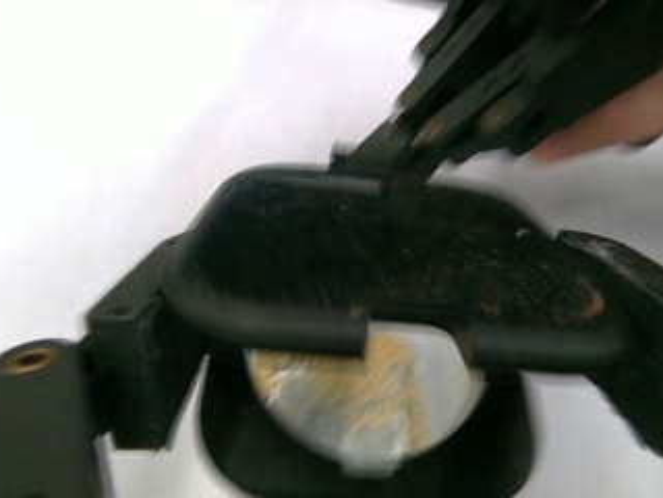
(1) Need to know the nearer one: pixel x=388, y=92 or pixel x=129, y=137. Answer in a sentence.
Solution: Comparing how far pixel x=388, y=92 and pixel x=129, y=137 are from the camera, the nearer is pixel x=129, y=137.
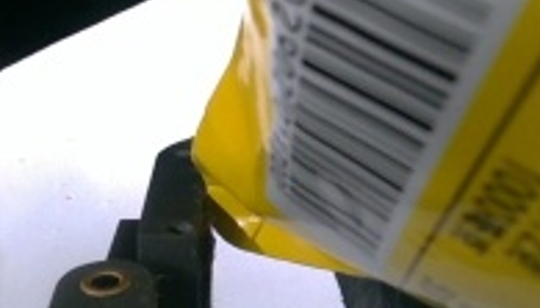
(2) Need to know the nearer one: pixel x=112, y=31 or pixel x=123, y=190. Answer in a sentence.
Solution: Comparing how far pixel x=112, y=31 and pixel x=123, y=190 are from the camera, the nearer is pixel x=123, y=190.
